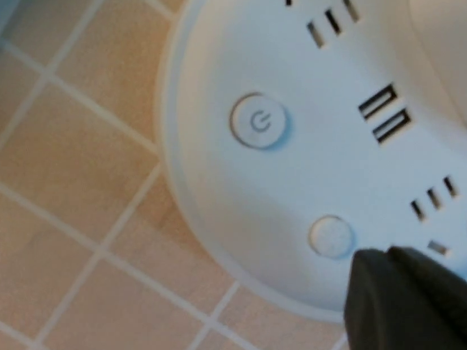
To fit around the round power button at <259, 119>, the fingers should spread 0.016 meters.
